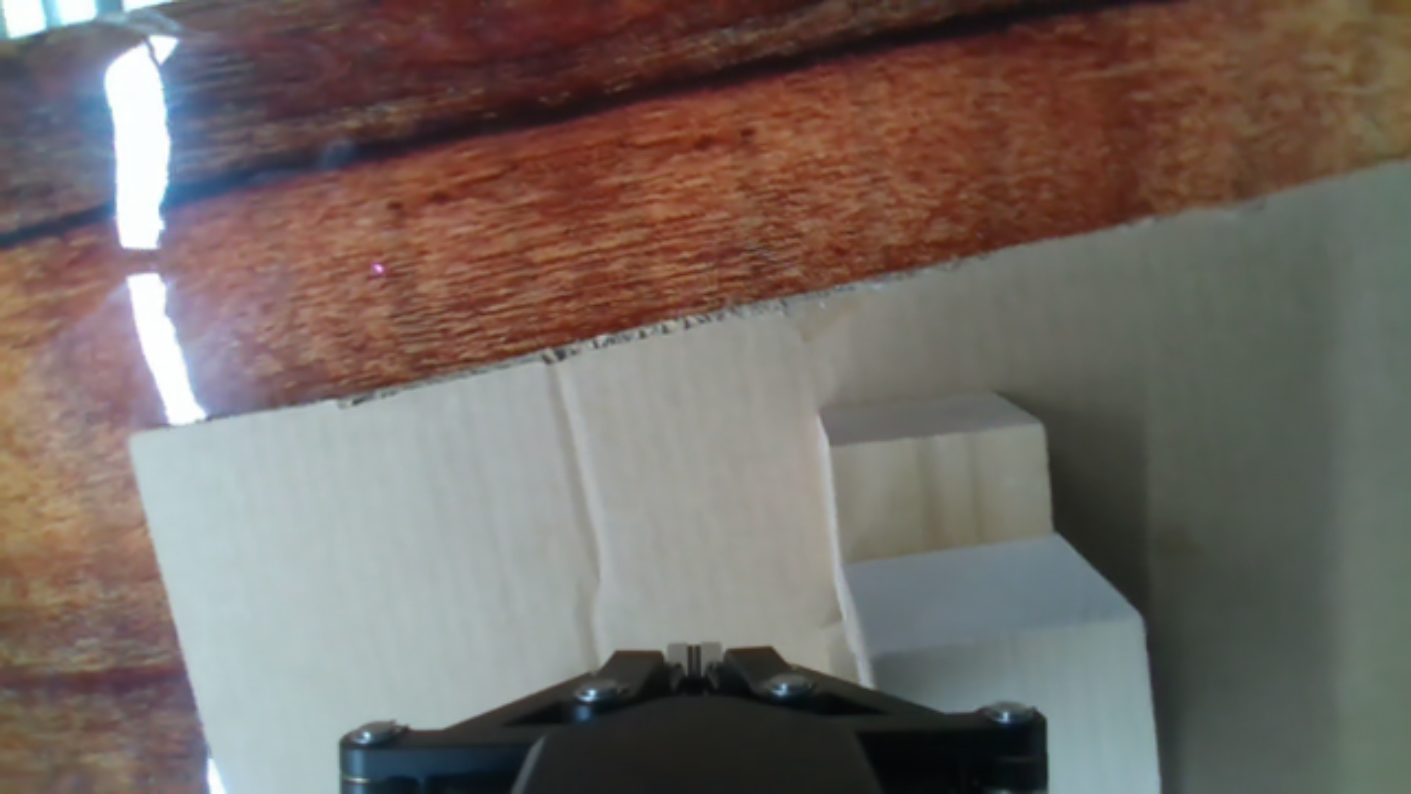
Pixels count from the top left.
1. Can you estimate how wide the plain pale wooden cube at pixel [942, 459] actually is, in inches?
About 2.3 inches.
